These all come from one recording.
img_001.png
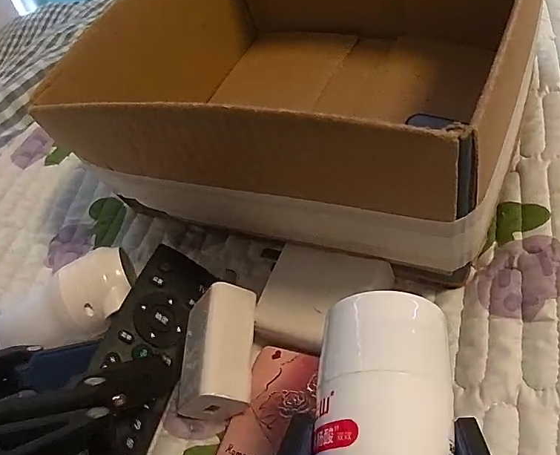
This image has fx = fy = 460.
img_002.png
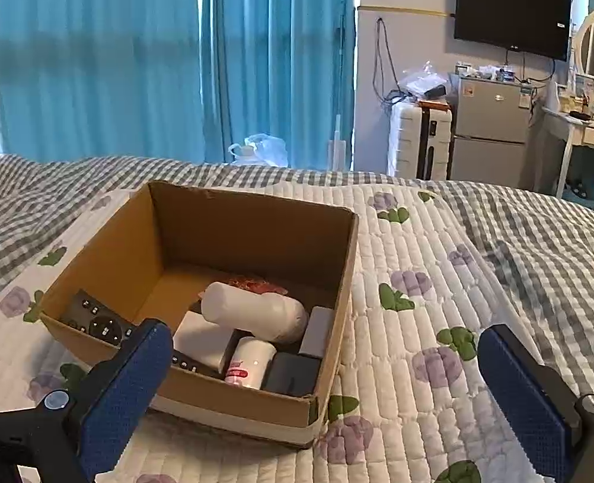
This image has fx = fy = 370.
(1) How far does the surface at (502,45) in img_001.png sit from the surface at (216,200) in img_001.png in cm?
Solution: 13
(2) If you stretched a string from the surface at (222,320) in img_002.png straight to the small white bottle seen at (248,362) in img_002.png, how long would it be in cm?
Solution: 4
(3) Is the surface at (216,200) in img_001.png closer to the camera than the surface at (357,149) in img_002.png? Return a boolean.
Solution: True
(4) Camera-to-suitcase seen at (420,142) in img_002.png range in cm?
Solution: 165
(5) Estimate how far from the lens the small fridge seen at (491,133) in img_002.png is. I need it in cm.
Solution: 157
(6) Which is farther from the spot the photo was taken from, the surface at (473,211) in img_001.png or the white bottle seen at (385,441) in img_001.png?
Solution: surface at (473,211) in img_001.png
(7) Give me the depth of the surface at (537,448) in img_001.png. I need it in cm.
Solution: 13
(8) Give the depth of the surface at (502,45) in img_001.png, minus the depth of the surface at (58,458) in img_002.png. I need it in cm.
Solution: 8
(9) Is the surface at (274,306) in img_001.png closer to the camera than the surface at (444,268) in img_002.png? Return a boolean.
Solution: True
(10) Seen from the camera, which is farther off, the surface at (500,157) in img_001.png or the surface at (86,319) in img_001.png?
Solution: surface at (86,319) in img_001.png
